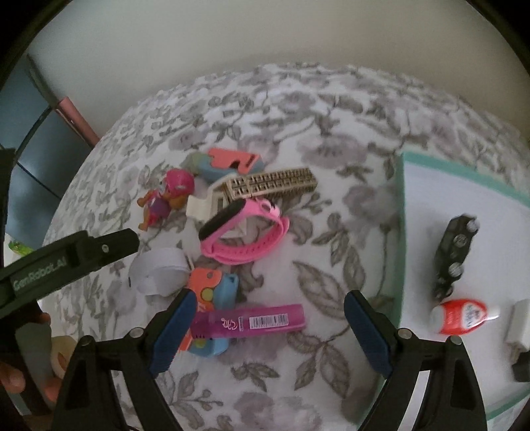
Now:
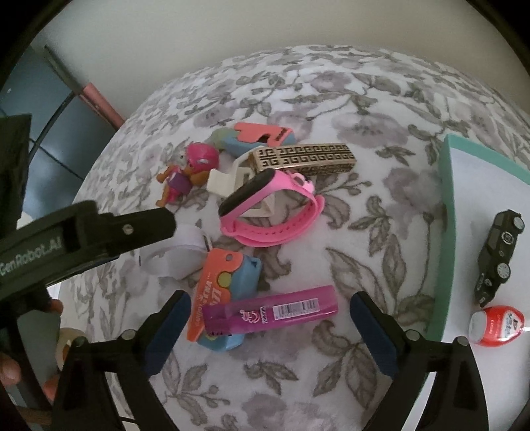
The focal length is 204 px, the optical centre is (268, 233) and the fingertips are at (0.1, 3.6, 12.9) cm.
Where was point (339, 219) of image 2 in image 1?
[303, 236]
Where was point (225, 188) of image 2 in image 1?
[202, 213]
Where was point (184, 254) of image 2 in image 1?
[169, 274]
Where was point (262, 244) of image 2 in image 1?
[238, 262]
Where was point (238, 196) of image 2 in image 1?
[215, 222]
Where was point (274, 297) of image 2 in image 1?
[251, 308]
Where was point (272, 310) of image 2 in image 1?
[249, 320]
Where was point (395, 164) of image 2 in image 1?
[354, 183]
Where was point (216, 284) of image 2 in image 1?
[200, 299]
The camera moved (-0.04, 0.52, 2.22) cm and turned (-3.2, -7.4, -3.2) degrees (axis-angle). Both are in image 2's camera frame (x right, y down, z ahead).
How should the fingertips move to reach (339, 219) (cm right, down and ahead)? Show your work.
Same point in image 1: (303, 236)
Lens distortion: small
Without the rotation = (303, 236) rotated by (3.2, 7.4, 3.2) degrees = (331, 227)
Shift in x = 331 - 339 = -8 px, too small to triangulate
Depth by eye ≈ 14.0 cm
Right of the camera = (x - centre x) × depth / focal length = (339 - 268) × 14.0 / 204 = 4.9 cm
Down from the camera = (y - centre y) × depth / focal length = (219 - 233) × 14.0 / 204 = -1.0 cm
From the fingertips = (right, down, depth) - fingertips = (4.9, -1.0, 14.0) - (0.1, 3.6, 12.9) = (4.8, -4.6, 1.1) cm
If I closed now, would that point be between the fingertips? no
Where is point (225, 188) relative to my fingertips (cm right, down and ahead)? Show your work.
Same point in image 1: (202, 213)
Lens distortion: small
Without the rotation = (202, 213) rotated by (3.2, 7.4, 3.2) degrees = (231, 199)
Shift in y = 199 - 188 = 11 px
Pixels from centre = 199 - 233 = -34 px
Depth = (focal length × move down - pixels from centre × move ahead) / shift = (204 × 0.52 - (-34) × 2.22) / 11 = (106.08 - (-75.48)) / 11 = 181.56 / 11 = 16.5 cm
Right of the camera ≈ -3.6 cm
Down from the camera ≈ -3.8 cm
From the fingertips = (right, down, depth) - fingertips = (-3.6, -3.8, 16.5) - (0.1, 3.6, 12.9) = (-3.7, -7.4, 3.6) cm
If I closed now, would that point be between the fingertips? no
